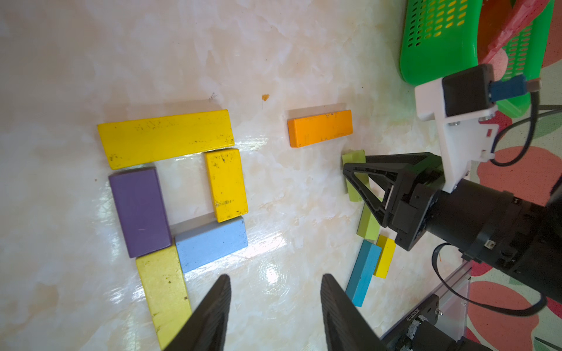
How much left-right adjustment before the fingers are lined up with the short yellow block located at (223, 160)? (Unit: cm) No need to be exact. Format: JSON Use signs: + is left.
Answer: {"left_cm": 5}
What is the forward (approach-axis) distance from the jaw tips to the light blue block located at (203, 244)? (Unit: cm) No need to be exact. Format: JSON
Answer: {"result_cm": 7}
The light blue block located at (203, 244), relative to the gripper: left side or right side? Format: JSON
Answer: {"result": "left"}
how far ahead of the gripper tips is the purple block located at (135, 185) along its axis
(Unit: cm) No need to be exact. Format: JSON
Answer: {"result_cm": 6}
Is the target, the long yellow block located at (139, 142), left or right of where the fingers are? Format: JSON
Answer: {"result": "left"}
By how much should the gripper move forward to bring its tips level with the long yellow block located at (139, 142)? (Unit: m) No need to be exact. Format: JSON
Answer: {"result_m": 0.07}
